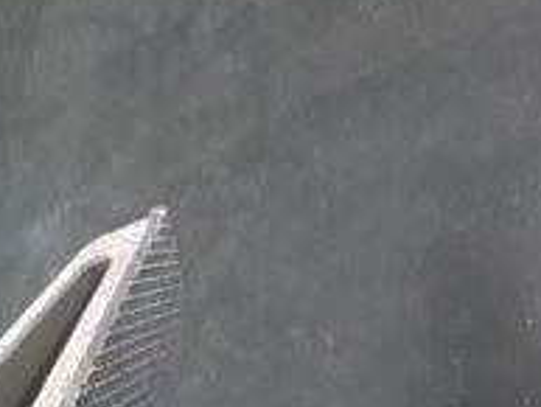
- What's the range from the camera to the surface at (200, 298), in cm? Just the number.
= 21.4
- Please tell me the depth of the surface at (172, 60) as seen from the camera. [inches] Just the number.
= 9.6
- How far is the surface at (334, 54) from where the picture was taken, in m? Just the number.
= 0.239
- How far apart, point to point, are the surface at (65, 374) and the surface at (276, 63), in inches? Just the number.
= 5.8
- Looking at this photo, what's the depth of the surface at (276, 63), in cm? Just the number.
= 24.0
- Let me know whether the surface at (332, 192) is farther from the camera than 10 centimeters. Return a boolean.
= True
